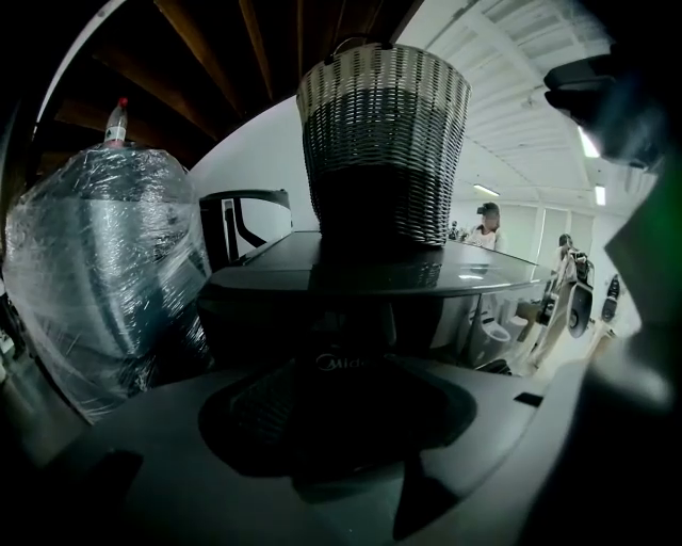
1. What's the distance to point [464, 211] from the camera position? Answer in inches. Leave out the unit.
144.5
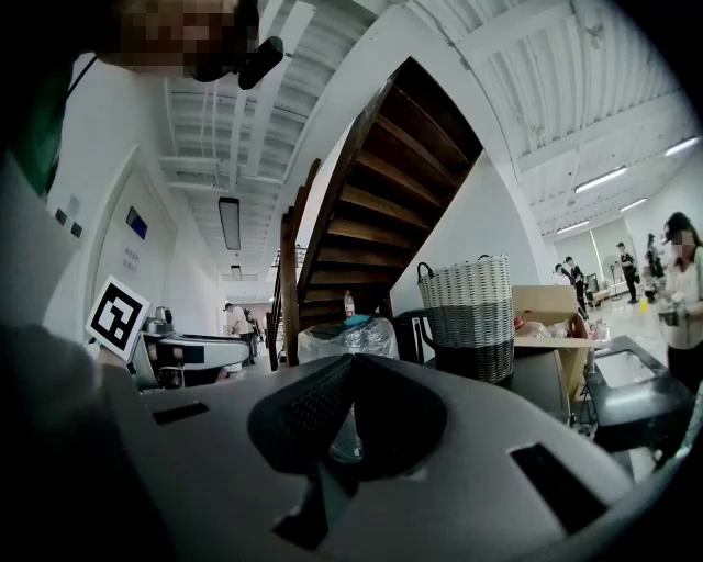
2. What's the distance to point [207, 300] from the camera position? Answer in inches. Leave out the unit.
124.3
